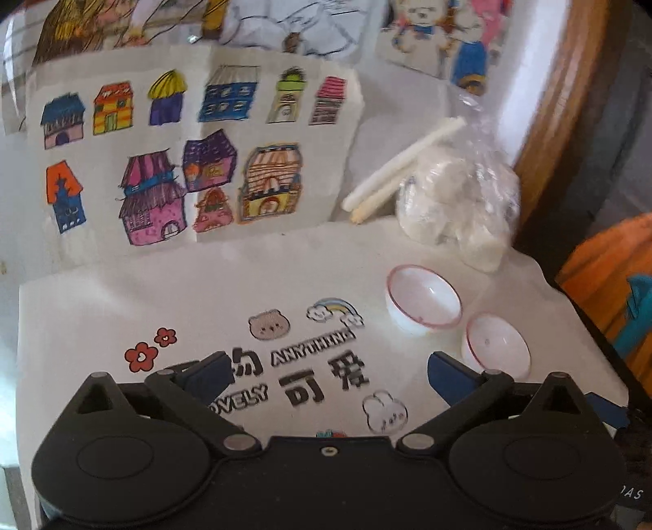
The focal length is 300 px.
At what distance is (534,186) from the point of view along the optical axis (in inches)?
17.73

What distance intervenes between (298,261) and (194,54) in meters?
0.25

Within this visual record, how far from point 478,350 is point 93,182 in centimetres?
44.7

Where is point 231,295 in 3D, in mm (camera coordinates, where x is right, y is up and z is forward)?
(-98, -15, 298)

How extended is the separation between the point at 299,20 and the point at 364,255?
292 millimetres

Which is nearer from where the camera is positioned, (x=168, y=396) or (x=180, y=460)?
(x=180, y=460)

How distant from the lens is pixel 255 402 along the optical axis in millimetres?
227

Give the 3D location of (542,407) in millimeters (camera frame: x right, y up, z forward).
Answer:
(59, -35, 64)

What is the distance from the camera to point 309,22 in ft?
0.72

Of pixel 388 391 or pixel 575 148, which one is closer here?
pixel 388 391

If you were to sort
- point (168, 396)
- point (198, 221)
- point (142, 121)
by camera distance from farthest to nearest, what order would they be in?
1. point (198, 221)
2. point (142, 121)
3. point (168, 396)

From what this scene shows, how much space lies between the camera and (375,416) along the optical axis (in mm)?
239

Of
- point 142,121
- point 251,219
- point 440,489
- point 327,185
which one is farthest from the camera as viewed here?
point 327,185

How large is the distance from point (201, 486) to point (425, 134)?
0.47m

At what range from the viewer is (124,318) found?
24.4 centimetres

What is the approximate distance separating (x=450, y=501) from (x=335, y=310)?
276 mm

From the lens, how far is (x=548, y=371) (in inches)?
12.12

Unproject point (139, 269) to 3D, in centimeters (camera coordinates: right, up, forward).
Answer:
(-20.5, 1.3, 28.6)

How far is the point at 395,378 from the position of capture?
271 mm

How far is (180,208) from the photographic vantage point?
30.3 centimetres

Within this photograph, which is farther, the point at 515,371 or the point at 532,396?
the point at 515,371

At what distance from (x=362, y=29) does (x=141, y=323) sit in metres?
0.38

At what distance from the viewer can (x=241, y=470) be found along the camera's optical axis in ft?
0.16
